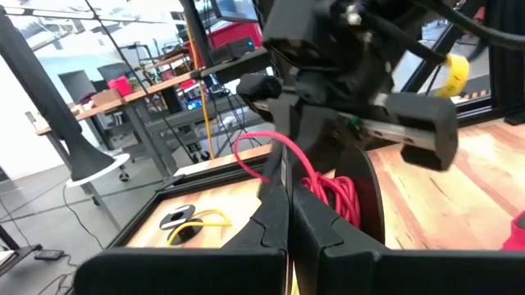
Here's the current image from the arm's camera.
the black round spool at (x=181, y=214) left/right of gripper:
left
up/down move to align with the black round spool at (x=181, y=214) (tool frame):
down by 8.5 inches
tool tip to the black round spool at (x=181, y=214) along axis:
12.3 inches
